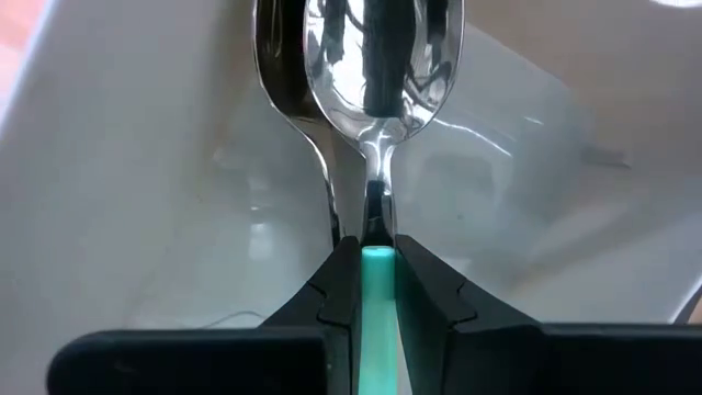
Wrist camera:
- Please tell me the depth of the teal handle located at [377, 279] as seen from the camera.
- Maybe 3.8 in.
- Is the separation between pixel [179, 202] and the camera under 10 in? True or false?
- True
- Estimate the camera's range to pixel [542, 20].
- 5.0 in, roughly.
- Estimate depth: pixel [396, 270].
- That's 3.7 in.
